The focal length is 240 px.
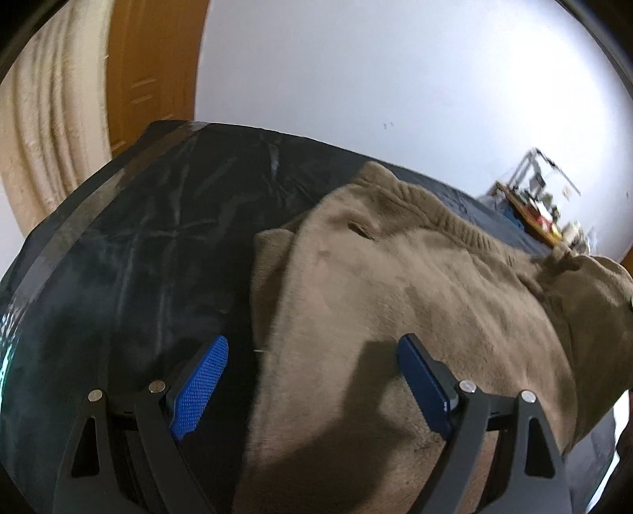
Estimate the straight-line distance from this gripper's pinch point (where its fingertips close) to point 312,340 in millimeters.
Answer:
14

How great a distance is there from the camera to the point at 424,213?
21.0 centimetres

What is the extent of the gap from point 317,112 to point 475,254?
1.367m

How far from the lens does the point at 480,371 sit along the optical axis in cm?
11.5

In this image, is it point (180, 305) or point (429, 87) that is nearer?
point (180, 305)

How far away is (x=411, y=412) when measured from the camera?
97 mm

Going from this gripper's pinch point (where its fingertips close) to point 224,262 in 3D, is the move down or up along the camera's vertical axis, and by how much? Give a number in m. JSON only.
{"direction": "up", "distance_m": 0.040}

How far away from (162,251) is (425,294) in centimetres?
20.4

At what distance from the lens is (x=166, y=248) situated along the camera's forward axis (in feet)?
0.567

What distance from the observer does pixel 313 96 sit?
3.760ft

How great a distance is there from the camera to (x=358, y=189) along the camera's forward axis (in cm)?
21.1

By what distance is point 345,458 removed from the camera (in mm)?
84

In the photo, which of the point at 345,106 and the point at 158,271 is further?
the point at 345,106

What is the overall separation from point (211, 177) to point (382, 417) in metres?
0.274

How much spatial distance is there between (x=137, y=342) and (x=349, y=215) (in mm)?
182

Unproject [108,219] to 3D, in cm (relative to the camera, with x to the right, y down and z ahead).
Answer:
(-20.6, -5.1, 17.6)

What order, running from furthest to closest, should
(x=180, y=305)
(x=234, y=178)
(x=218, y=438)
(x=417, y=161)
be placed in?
(x=417, y=161) → (x=234, y=178) → (x=180, y=305) → (x=218, y=438)

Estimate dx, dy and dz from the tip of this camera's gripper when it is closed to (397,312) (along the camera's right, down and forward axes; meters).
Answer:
(0.052, -0.009, 0.008)

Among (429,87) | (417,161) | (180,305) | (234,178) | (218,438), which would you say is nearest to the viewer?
(218,438)

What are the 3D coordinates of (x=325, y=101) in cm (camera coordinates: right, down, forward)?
(8.0, -99.2, 116.1)

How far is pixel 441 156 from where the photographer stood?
129.0 cm

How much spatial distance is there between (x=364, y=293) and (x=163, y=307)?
135 mm

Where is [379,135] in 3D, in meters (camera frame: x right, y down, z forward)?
(0.419, -0.829, 1.271)

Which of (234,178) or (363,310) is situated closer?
(363,310)

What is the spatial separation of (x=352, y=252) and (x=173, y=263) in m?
0.137

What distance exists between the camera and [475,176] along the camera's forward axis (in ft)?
4.350

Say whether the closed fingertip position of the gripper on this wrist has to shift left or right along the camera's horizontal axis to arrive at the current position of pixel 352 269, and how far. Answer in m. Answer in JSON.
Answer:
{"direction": "right", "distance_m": 0.027}
